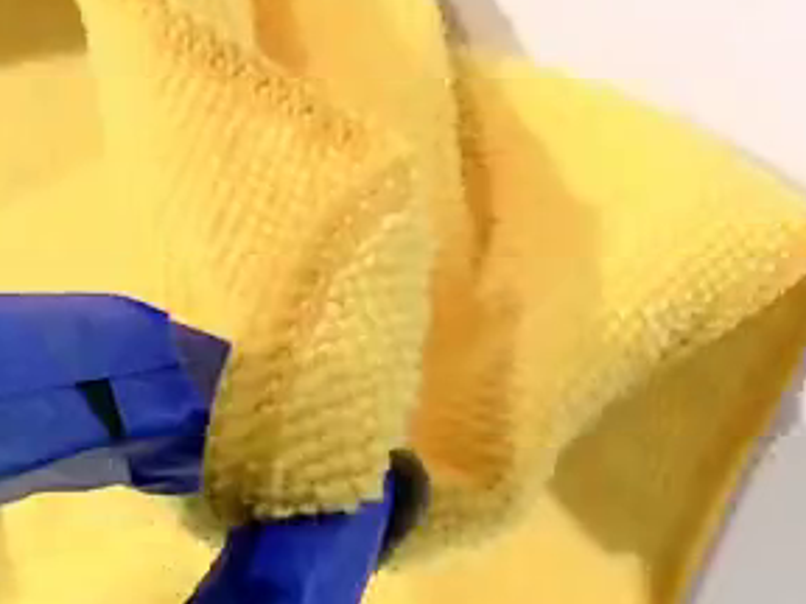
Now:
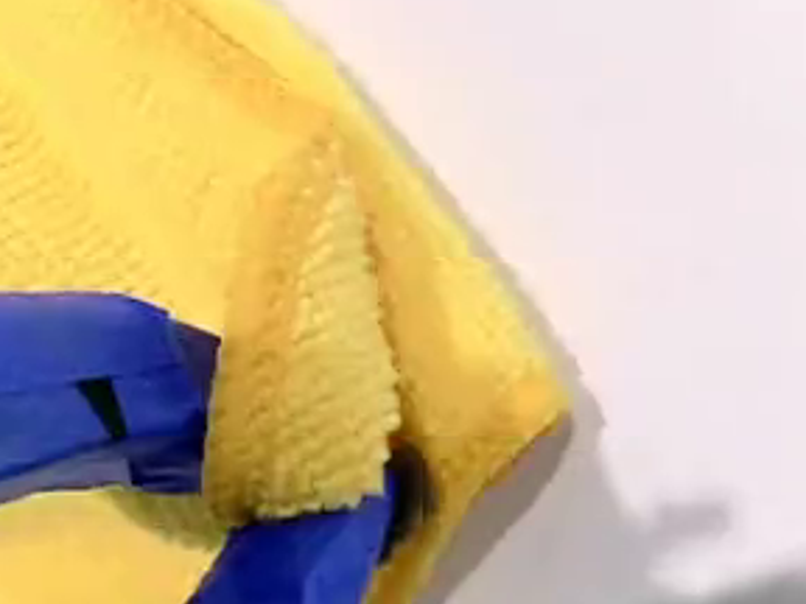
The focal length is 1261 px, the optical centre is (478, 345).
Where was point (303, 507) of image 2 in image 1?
moved
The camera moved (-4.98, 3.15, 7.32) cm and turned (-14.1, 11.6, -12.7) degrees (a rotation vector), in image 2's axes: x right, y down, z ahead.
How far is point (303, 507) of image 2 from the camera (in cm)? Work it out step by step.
Match in image 1: it moved, so can't triangulate
Depth ≈ 12.7 cm
